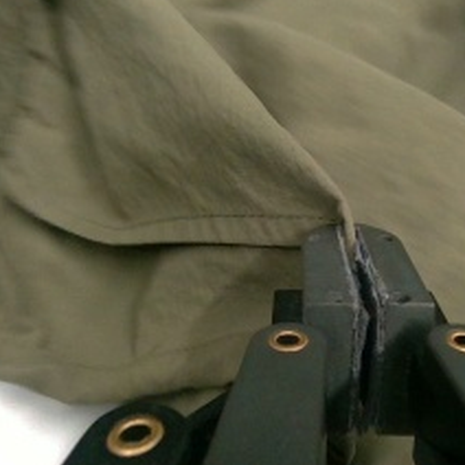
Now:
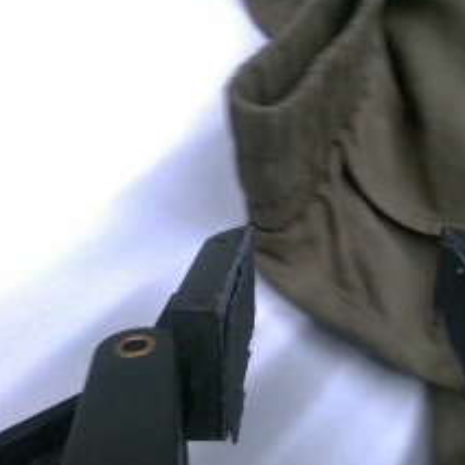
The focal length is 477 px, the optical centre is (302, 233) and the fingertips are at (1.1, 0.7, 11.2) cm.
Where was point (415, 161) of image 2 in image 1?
[102, 169]
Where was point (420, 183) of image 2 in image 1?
[106, 194]
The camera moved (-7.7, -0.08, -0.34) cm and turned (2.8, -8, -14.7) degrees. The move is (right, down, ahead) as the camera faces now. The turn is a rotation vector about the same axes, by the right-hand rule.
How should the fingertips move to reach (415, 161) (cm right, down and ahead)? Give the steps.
In image 1: (102, 169)
Lens distortion: small
Corrected for the turn = (102, 169) rotated by (-2.8, 8, 14.7) degrees = (195, 157)
Shift in x = 195 - 415 = -220 px
Pixels from centre = 195 - 302 = -107 px
Depth = (focal length · move right - pixels from centre · move ahead) / shift = (477 · (-7.7) - (-107) · (-0.34)) / (-220) = (-3672.9 - 36.38) / (-220) = -3709.28 / (-220) = 16.9 cm
Right of the camera = (x - centre x) · depth / focal length = (415 - 302) · 16.9 / 477 = 4.0 cm
Down from the camera = (y - centre y) · depth / focal length = (161 - 233) · 16.9 / 477 = -2.6 cm
From the fingertips = (right, down, depth) - fingertips = (4.0, -2.6, 16.9) - (1.1, 0.7, 11.2) = (2.9, -3.3, 5.7) cm
Between the fingers? no
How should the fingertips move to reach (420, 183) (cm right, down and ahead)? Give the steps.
In image 1: (106, 194)
Lens distortion: small
Corrected for the turn = (106, 194) rotated by (-2.8, 8, 14.7) degrees = (193, 181)
Shift in x = 193 - 420 = -227 px
Pixels from centre = 193 - 302 = -109 px
Depth = (focal length · move right - pixels from centre · move ahead) / shift = (477 · (-7.7) - (-109) · (-0.34)) / (-227) = (-3672.9 - 37.06) / (-227) = -3709.96 / (-227) = 16.3 cm
Right of the camera = (x - centre x) · depth / focal length = (420 - 302) · 16.3 / 477 = 4.0 cm
Down from the camera = (y - centre y) · depth / focal length = (183 - 233) · 16.3 / 477 = -1.7 cm
From the fingertips = (right, down, depth) - fingertips = (4.0, -1.7, 16.3) - (1.1, 0.7, 11.2) = (2.9, -2.4, 5.1) cm
Between the fingers? no
